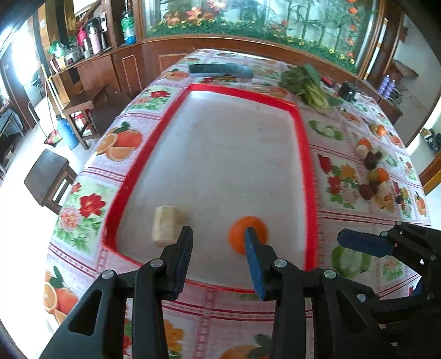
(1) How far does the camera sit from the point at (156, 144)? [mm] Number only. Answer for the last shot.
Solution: 213
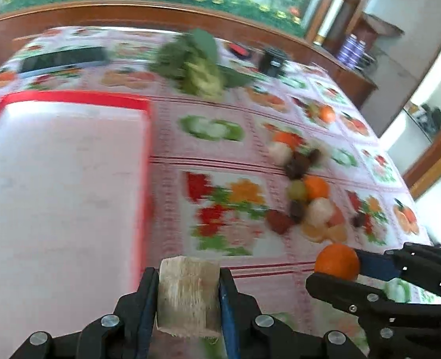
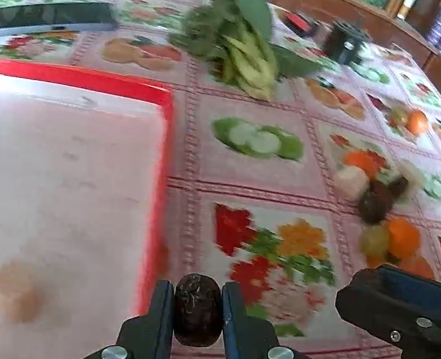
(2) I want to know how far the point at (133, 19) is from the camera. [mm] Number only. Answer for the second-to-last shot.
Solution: 957
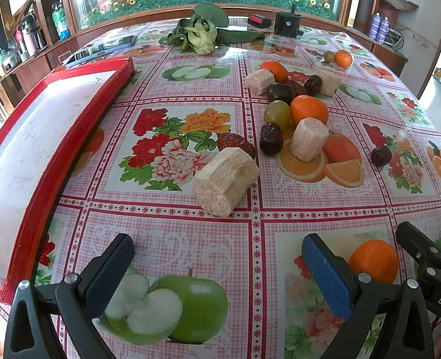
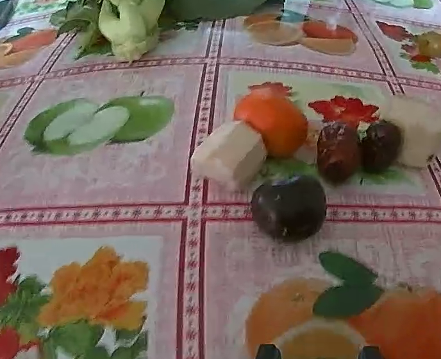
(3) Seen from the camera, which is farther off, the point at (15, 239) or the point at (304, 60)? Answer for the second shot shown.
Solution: point at (304, 60)
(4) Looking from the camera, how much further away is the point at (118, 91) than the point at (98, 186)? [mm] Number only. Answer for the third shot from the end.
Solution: 48
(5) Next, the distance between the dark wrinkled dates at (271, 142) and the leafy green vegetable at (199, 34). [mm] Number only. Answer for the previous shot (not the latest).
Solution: 240
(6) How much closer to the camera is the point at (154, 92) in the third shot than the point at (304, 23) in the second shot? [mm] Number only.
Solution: 961
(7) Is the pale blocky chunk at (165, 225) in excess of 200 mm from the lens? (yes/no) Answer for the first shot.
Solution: no
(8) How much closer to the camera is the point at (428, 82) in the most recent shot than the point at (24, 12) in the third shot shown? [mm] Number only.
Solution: 79
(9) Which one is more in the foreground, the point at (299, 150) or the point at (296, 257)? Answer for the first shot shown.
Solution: point at (296, 257)
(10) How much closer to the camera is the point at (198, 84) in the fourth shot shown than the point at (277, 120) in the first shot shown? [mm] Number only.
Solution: 65
